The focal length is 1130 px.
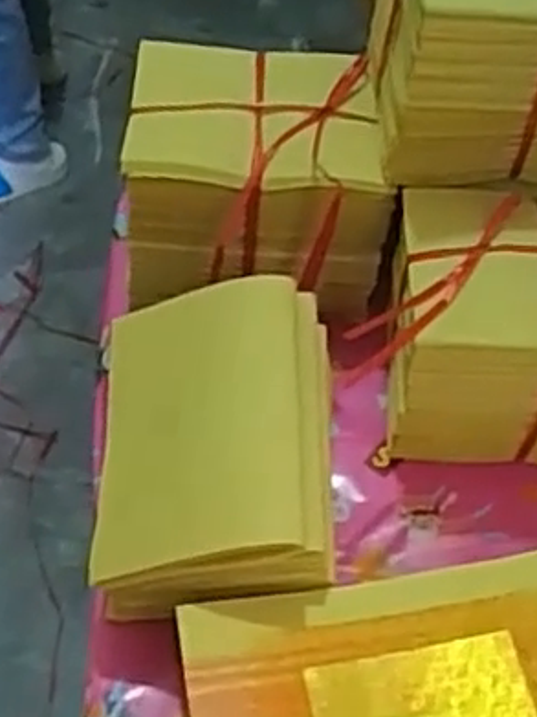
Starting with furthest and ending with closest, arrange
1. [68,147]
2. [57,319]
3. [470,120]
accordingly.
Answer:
[68,147]
[57,319]
[470,120]

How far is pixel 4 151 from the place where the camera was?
1780 mm

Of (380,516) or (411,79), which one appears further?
(380,516)

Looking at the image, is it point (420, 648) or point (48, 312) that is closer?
point (420, 648)

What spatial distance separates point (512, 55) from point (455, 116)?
51mm

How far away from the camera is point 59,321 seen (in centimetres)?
170.2

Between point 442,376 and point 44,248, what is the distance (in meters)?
1.224

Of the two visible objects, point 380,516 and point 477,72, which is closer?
point 477,72

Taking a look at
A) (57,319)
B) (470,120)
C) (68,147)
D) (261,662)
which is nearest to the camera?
(261,662)

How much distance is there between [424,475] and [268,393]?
0.111m

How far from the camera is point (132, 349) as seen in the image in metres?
0.670

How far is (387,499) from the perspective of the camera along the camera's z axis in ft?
2.222

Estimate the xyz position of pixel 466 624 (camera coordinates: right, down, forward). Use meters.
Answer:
(0.101, 0.135, 0.575)

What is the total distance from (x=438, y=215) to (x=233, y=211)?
12.4 cm

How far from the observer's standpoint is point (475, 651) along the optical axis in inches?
22.27

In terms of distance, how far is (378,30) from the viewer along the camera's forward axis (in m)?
0.670

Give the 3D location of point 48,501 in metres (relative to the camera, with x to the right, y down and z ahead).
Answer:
(-0.290, 0.188, 1.514)

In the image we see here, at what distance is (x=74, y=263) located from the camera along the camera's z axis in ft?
5.679

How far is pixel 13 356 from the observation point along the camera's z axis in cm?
169.6

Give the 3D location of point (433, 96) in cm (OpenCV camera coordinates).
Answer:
(9.1, -14.4, 61.1)

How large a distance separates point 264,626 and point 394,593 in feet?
0.231

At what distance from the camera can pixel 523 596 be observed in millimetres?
582

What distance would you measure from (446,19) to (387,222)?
14.6cm
